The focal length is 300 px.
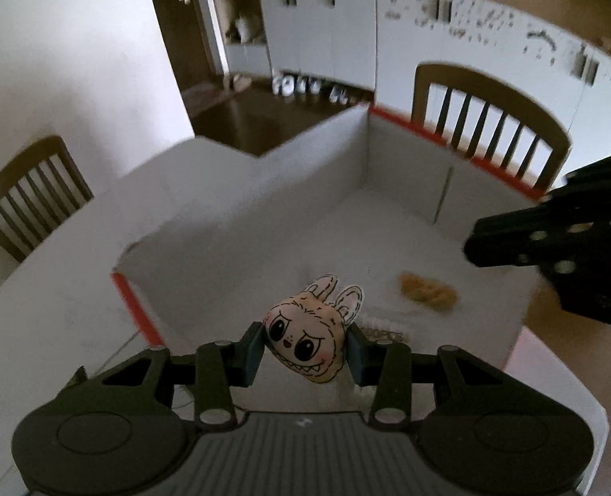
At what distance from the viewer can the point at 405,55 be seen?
4.650ft

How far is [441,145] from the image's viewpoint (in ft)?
0.789

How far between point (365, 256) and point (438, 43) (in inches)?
63.59

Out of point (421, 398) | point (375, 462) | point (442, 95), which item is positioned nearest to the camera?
point (375, 462)

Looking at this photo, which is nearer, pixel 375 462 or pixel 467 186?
pixel 375 462

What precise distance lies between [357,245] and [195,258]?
161 mm

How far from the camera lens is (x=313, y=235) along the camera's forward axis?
0.314 m

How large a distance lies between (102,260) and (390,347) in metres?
0.372

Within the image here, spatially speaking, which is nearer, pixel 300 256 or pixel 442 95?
pixel 300 256

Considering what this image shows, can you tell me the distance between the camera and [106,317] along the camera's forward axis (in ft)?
0.899

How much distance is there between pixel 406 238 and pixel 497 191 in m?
0.111

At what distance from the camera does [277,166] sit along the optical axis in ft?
0.786

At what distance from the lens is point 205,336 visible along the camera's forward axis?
252 millimetres

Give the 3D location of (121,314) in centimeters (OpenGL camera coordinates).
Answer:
(-20.1, -7.1, -27.5)

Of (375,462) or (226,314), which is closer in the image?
(375,462)

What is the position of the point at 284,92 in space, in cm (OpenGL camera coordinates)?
(-17.1, 126.5, -218.9)

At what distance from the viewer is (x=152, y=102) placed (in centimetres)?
97.1

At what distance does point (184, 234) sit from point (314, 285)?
0.356 ft

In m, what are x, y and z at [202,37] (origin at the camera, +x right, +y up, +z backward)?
(-0.994, 2.054, -2.246)

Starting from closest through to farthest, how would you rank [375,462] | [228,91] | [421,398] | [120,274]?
[375,462] → [120,274] → [421,398] → [228,91]

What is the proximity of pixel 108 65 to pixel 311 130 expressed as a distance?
1019 millimetres

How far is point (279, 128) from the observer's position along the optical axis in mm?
1883

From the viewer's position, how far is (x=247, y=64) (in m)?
2.327
